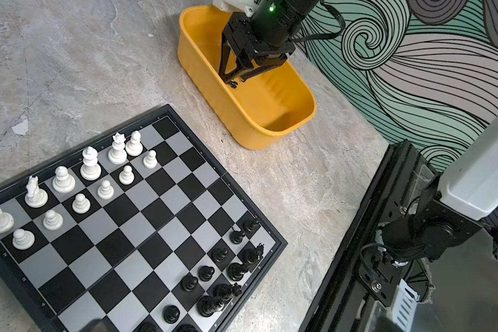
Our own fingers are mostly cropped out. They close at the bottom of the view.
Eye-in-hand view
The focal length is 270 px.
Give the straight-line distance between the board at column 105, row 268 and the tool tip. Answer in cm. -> 22
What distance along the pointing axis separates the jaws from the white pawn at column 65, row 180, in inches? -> 7
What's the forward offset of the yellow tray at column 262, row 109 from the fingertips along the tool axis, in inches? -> 17
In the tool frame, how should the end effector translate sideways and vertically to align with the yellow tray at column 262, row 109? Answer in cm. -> right: 5, then down: 4
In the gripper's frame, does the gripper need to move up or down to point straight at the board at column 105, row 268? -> down
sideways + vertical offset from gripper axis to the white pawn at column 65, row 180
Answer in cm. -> left: 18, then down: 5
